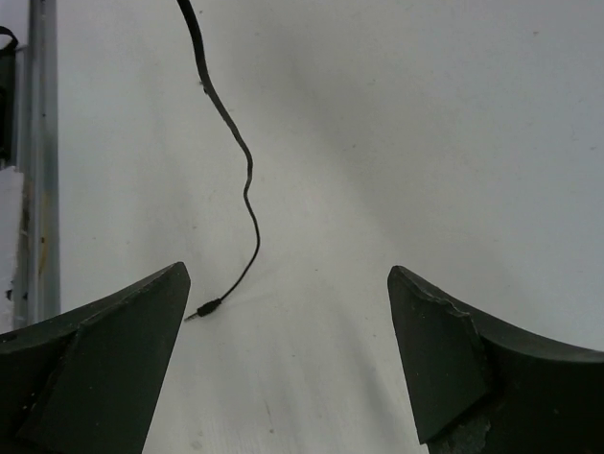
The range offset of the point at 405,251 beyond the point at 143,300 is 0.192m.
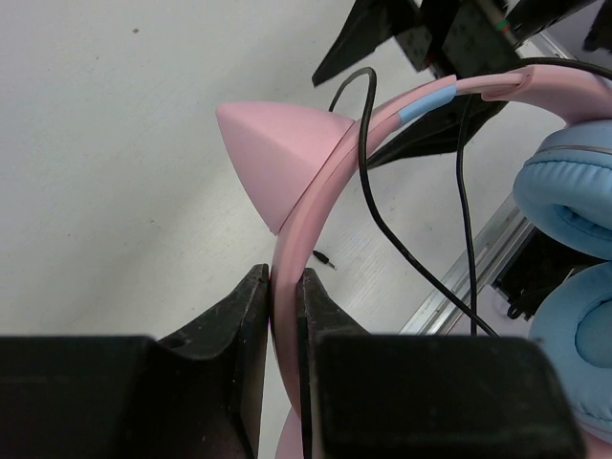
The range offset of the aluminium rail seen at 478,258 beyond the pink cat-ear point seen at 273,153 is 0.354m.
